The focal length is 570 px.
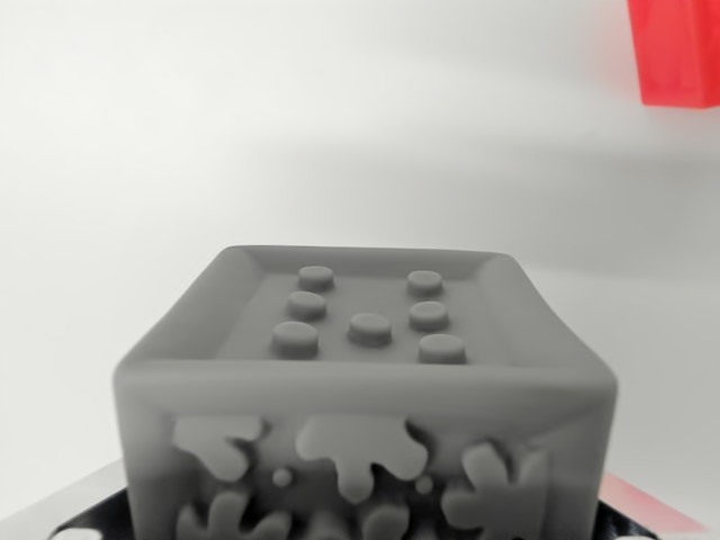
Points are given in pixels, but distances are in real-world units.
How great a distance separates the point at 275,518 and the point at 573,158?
0.25 meters

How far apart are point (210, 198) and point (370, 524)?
23.6cm

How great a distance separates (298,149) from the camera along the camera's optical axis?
277 mm

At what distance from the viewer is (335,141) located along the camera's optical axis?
27.6 cm

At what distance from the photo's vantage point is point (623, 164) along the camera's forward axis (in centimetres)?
27.7

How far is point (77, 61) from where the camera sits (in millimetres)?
267

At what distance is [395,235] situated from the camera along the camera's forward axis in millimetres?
289

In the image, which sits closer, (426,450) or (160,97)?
(426,450)

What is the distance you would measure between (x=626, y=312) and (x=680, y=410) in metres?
0.07

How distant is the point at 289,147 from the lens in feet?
0.91

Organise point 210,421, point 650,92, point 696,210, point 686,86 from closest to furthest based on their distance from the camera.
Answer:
point 210,421 → point 686,86 → point 650,92 → point 696,210

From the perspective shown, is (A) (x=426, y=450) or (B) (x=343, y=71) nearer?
(A) (x=426, y=450)

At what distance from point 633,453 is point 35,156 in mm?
353

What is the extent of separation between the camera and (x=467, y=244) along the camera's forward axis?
290 mm

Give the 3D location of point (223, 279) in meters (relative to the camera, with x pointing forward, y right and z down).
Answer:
(0.095, -0.024, 0.001)

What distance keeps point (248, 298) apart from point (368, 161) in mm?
197

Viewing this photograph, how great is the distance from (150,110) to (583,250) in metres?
0.22

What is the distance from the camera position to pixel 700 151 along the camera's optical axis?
0.28 meters

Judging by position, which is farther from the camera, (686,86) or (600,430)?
(686,86)

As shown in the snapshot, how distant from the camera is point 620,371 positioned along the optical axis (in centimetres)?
31.0

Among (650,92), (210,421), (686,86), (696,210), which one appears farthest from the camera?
(696,210)

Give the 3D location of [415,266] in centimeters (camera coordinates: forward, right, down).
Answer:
(10.4, 0.9, -0.1)

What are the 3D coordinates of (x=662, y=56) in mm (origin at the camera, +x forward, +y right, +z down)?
(240, 123, -90)
